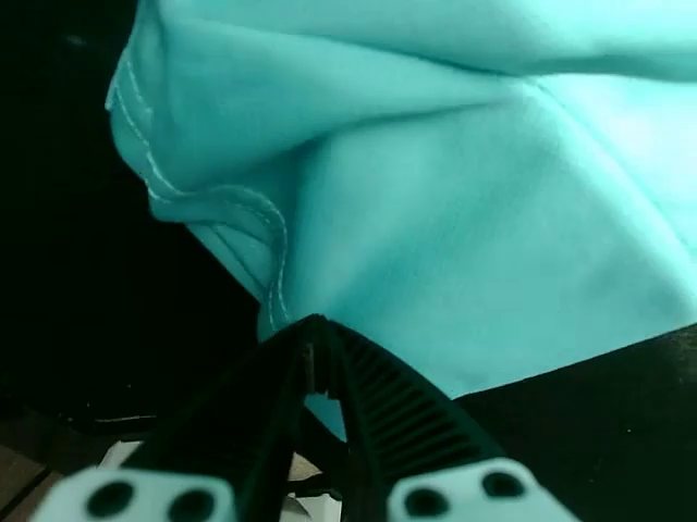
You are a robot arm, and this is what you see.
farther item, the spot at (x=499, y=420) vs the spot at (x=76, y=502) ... the spot at (x=499, y=420)
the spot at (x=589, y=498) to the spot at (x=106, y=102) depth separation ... 7.6 cm
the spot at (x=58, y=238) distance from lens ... 15.0 cm
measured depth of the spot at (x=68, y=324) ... 16.9 cm
